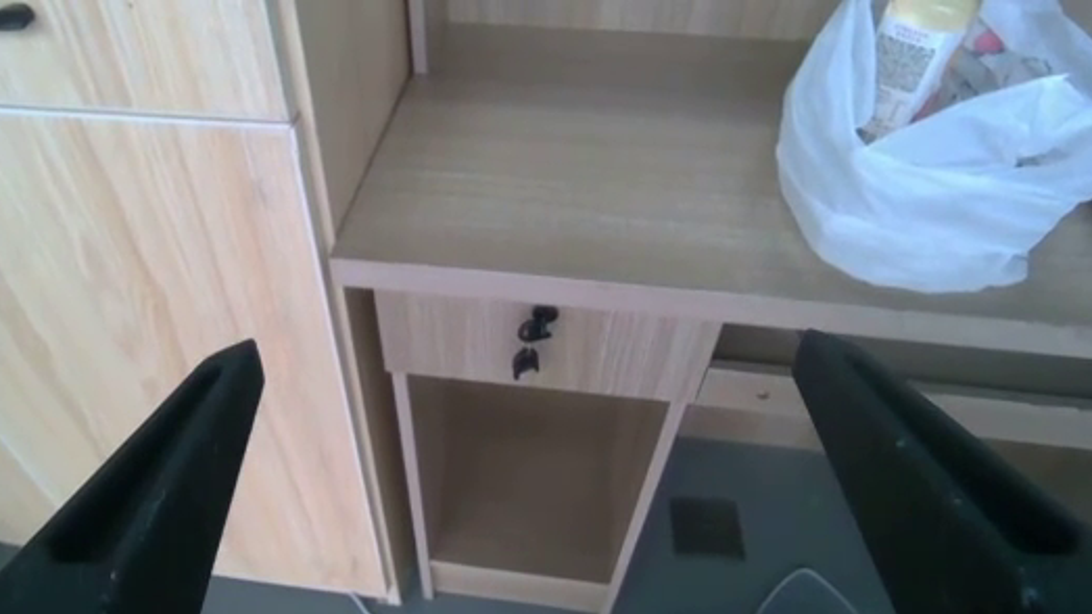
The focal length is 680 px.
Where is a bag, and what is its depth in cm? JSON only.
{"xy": [928, 207], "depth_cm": 44.0}
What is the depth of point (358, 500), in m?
0.749
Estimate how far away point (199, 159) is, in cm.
45.8
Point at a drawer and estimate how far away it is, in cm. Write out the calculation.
Position in the image: (612, 353)
Opposite edges: (381, 332), (693, 361)
Apparent size = √((693 - 381)² + (361 - 332)²) = 313 px
True size ≈ 25.6 cm
Depth = focal length × true size / apparent size = 680 × 25.6 / 313 = 55.6 cm
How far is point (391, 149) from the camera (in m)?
0.598
